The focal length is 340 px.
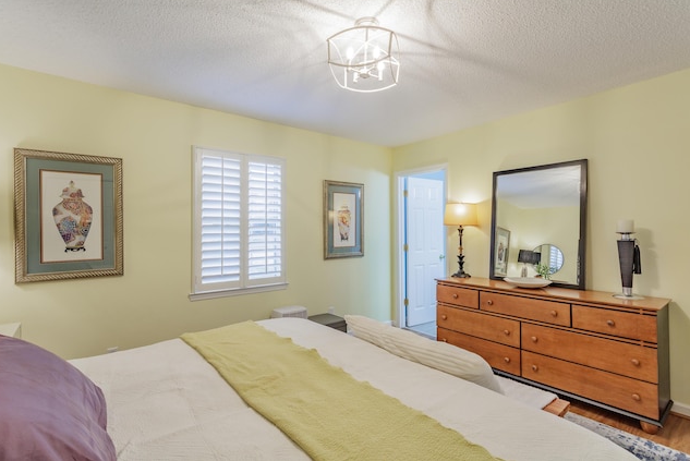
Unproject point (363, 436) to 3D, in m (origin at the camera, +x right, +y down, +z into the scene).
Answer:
(0.06, 0.68, 1.13)

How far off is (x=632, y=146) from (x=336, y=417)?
3.14 m

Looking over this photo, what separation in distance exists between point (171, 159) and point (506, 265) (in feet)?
11.2

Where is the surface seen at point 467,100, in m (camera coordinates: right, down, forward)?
(1.11, -1.18, 3.12)

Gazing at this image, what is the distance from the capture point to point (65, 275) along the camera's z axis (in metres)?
2.64

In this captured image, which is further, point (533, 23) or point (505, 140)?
point (505, 140)

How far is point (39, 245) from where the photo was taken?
8.31ft

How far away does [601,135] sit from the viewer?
2.96m

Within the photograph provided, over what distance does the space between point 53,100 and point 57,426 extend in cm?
273

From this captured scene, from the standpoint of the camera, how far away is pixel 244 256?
3547 millimetres

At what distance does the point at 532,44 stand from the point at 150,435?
9.20 feet

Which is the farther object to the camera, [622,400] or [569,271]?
[569,271]

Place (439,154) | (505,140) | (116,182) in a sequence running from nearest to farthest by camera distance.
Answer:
1. (116,182)
2. (505,140)
3. (439,154)

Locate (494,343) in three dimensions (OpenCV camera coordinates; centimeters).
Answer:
(136, 103, 313)

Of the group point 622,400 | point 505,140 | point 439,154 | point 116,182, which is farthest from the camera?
point 439,154

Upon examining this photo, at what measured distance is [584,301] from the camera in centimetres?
259

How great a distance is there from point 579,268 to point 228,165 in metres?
3.41

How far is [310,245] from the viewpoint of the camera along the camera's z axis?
4.07m

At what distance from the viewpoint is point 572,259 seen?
3085mm

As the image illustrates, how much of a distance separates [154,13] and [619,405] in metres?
3.85

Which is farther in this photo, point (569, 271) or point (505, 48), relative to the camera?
point (569, 271)

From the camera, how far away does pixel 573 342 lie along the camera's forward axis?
2644 mm

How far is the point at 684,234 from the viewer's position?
8.40ft
